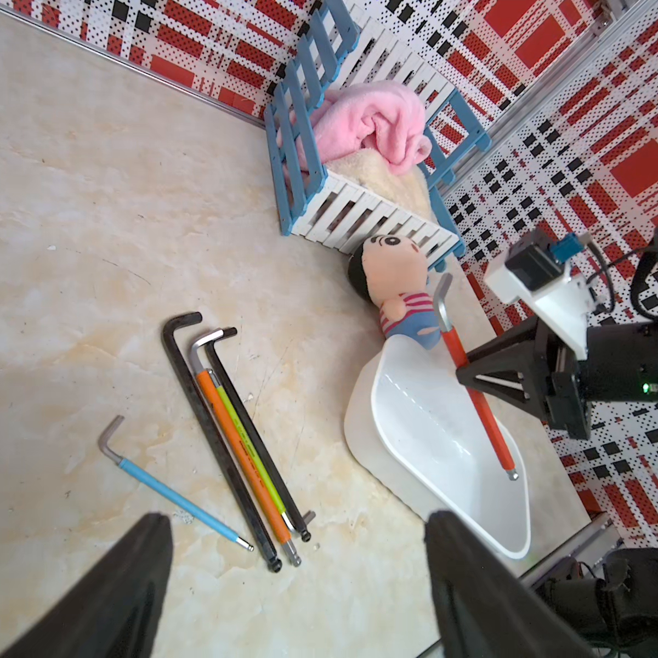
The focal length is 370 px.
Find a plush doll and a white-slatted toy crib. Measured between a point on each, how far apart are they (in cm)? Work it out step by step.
Plush doll: at (386, 264), depth ≈ 50.1 cm
White-slatted toy crib: at (350, 51), depth ≈ 46.8 cm
Gap in the image plane ≈ 25.5 cm
Depth gap = 50.1 − 46.8 = 3.3 cm
Total distance = √(gap in the image plane² + depth gap²) = √(25.5² + 3.3²) = 25.7 cm
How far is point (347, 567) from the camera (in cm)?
34.8
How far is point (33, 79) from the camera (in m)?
0.417
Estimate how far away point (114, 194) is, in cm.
40.2
